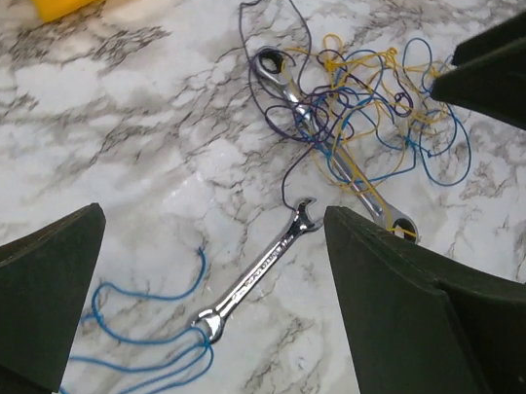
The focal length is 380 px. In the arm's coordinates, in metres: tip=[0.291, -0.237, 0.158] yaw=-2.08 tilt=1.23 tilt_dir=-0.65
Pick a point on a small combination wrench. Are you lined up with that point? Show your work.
Small combination wrench: at (261, 267)
Where the gripper would land if it went straight down: (149, 253)
Offset right in the picture ≈ 0.088 m
Offset up in the picture ≈ -0.007 m
Picture right, in the arm's axes = (cos(yaw), sin(yaw)) = (cos(-2.08), sin(-2.08)) = (-0.487, -0.873)
Picture up, in the arm's axes = (-sin(yaw), cos(yaw)) = (0.873, -0.487)
Move = offset right · picture right + offset up · picture up = 0.088 · (-0.487, -0.873) + (-0.007) · (0.873, -0.487) = (-0.049, -0.073) m
New position = tip + move = (0.291, -0.237) + (-0.049, -0.073) = (0.242, -0.310) m
Distance to move = √((-0.049)² + (-0.073)²) = 0.088 m
Lined up (within 0.02 m)? 0.088 ≥ 0.02, so no
